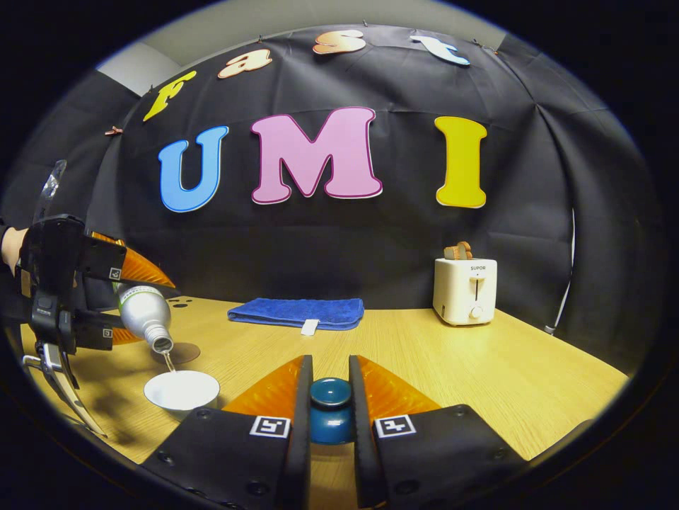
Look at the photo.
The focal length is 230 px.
Looking at this photo, would you say the surface at [458, 167] is nearer to the camera than the surface at [160, 260]?

yes

Say whether the surface at [421, 189] is located less than 110 centimetres from the camera that shot this.

yes

Could you estimate how far the surface at [283, 269] is from the camera, in centimeters? Digits only.

71.2

